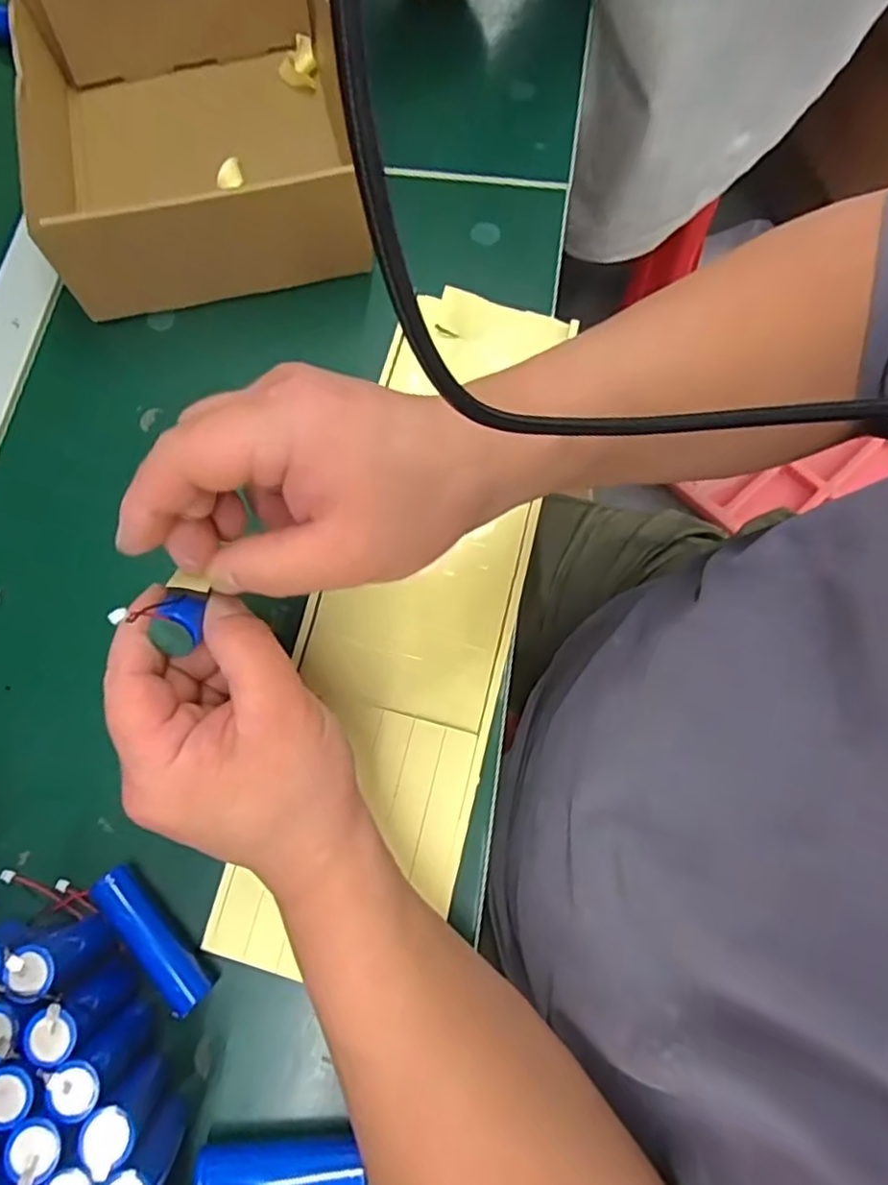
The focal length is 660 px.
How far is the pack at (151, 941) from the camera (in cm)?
28.4
